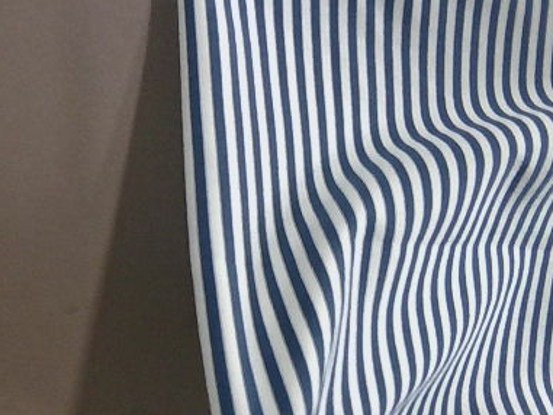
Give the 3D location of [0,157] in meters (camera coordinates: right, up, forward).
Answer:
(-0.079, 0.014, 0.187)

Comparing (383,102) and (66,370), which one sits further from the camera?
(383,102)

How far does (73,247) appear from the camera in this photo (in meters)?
0.194

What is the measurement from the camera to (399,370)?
0.699ft

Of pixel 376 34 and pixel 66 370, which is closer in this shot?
pixel 66 370

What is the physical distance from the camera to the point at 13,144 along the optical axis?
18.8cm

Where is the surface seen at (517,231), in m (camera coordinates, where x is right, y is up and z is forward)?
(0.079, -0.008, 0.234)

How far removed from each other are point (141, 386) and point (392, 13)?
0.140 metres

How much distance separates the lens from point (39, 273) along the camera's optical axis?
0.192 m

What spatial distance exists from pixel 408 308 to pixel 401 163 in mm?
45

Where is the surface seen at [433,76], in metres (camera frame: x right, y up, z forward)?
(0.050, 0.042, 0.225)

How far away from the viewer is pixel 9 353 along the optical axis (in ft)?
0.625

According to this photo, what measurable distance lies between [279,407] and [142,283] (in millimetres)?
57

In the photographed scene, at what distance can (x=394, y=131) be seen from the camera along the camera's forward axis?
0.219 m

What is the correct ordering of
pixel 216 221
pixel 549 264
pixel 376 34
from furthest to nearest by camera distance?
pixel 549 264
pixel 376 34
pixel 216 221

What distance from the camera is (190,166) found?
0.632 feet

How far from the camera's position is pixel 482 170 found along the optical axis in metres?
0.223

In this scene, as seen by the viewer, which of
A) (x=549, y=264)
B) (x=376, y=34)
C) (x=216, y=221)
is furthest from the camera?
(x=549, y=264)

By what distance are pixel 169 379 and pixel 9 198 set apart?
0.073 metres

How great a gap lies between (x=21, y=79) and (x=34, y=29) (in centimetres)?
1.5

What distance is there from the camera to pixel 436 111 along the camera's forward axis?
0.735 ft

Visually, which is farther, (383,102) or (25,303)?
(383,102)

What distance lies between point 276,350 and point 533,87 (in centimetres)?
12.8
